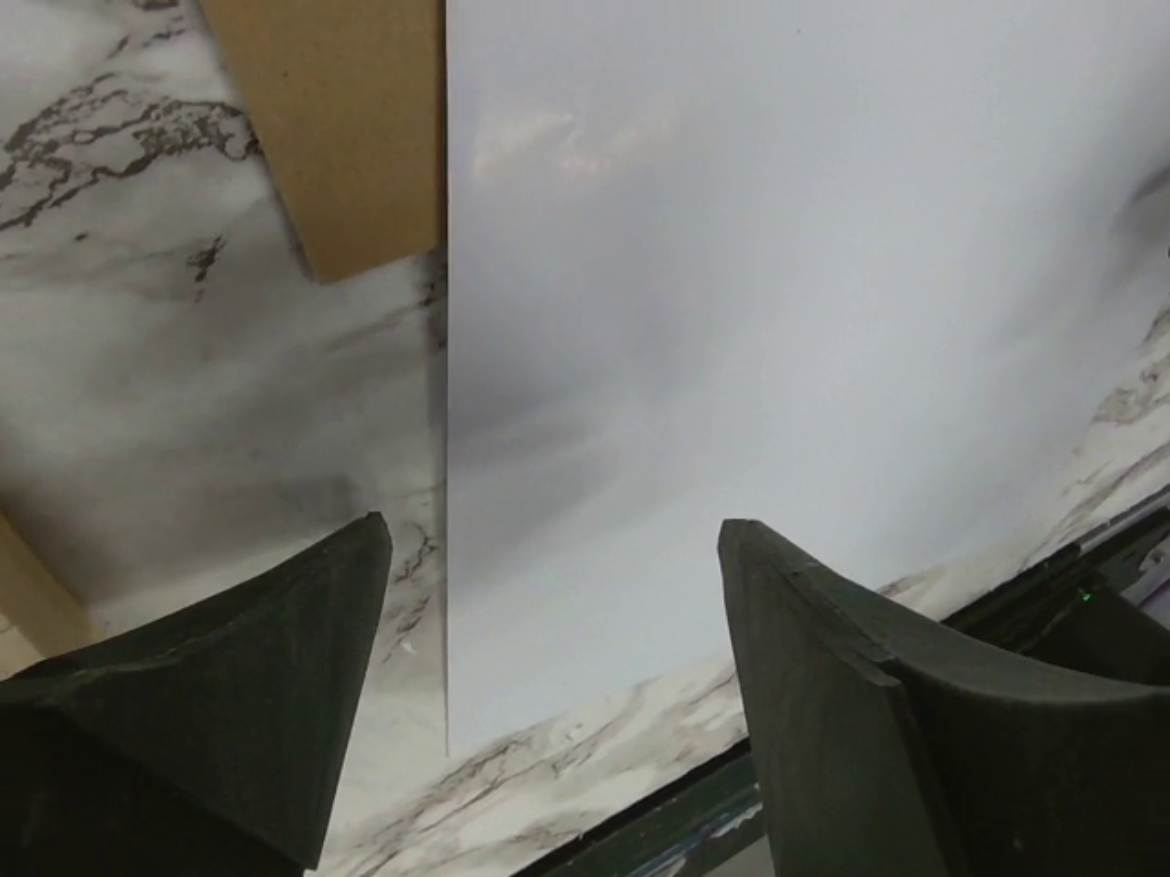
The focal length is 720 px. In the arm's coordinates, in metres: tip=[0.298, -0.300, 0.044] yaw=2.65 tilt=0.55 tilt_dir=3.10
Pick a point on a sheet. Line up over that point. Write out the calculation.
Sheet: pixel (810, 265)
Where the gripper would land: (507, 467)
Offset right in the image ~ 0.083 m
Offset up in the image ~ 0.034 m
Image right, in the arm's axes = (cos(yaw), sin(yaw)) = (cos(2.65), sin(2.65)) = (-0.882, 0.472)
Image up, in the arm's axes = (-sin(yaw), cos(yaw)) = (-0.472, -0.882)
Move = offset right * image right + offset up * image up = 0.083 * (-0.882, 0.472) + 0.034 * (-0.472, -0.882) = (-0.089, 0.009) m
Goal = tip + move = (0.298, -0.300) + (-0.089, 0.009) = (0.209, -0.291) m
Distance to move = sqrt((-0.089)**2 + 0.009**2) = 0.089 m
Lined up already (within 0.02 m)? 0.089 >= 0.02, so no
